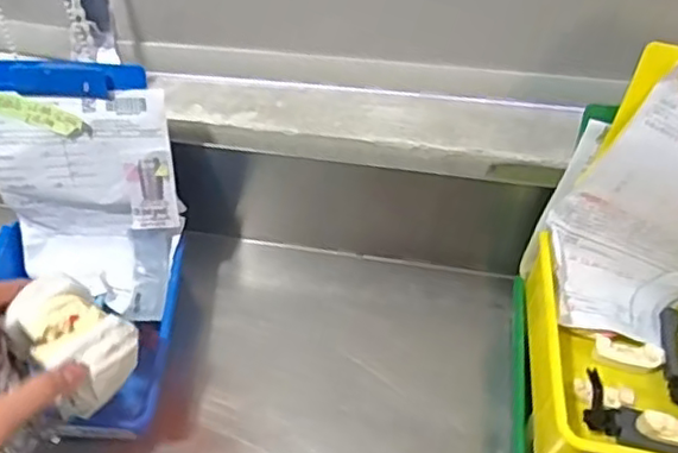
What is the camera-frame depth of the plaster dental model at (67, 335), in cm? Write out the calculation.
Opposite edges: (18, 293), (117, 392)
Real span parallel to the image plane ~ 9.4 cm
Span in the image = sqrt((117 - 18)**2 + (392 - 293)**2) = 140 px
Focal length ~ 720 px
Distance = focal length * real span / span in the image = 720 * 9.4 / 140 = 48.3 cm
